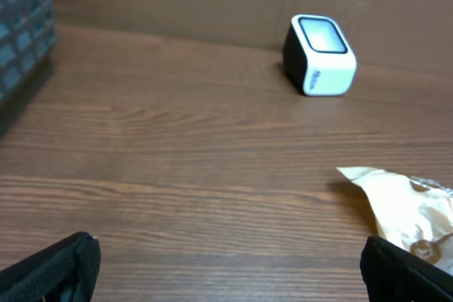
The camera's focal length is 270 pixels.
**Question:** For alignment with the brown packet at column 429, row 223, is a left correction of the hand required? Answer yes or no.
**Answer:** no

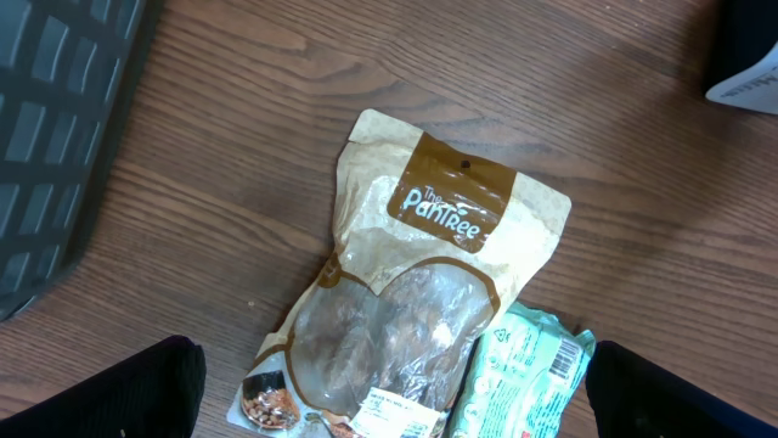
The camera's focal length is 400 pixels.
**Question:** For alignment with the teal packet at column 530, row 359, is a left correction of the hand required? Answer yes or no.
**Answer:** no

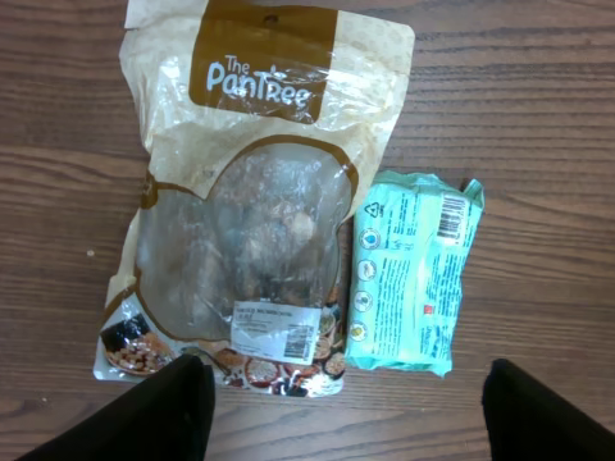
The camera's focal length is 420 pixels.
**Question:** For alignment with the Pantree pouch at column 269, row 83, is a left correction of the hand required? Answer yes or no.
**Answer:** yes

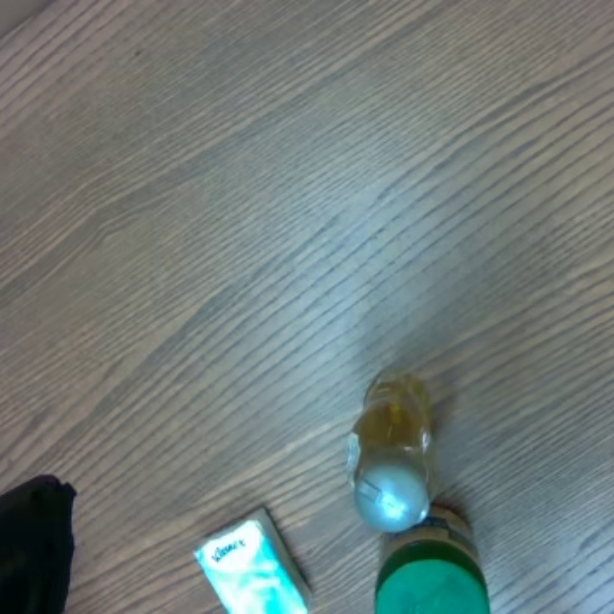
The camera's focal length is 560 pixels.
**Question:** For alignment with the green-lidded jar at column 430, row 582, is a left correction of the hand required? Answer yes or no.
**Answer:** no

